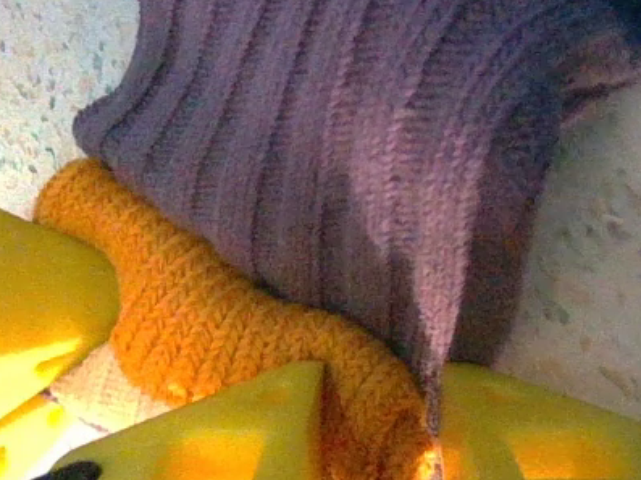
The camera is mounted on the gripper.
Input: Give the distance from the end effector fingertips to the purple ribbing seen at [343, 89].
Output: 0.046 m
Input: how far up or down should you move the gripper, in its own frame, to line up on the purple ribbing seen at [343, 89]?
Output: 0.045 m up
